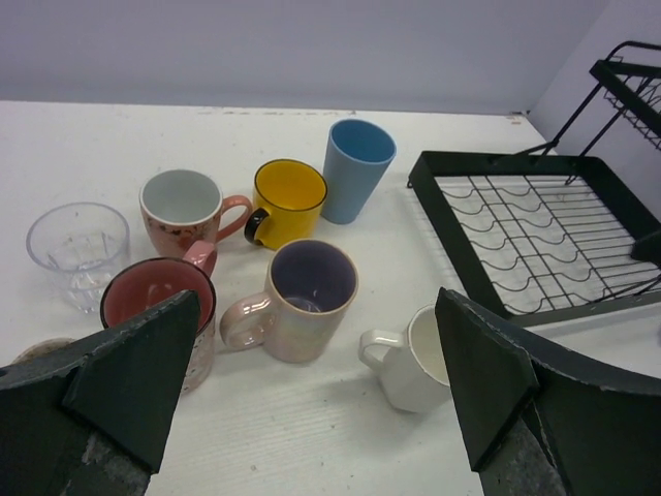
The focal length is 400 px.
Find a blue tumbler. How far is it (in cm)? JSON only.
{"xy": [362, 150], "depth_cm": 54.6}
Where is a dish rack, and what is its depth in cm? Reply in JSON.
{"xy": [538, 231], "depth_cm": 64.8}
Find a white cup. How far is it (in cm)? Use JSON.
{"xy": [411, 371], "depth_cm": 36.3}
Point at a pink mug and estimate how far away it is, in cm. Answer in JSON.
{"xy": [150, 281], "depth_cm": 33.7}
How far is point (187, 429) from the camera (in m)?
0.374
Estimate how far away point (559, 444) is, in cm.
6.4
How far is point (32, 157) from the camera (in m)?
0.514
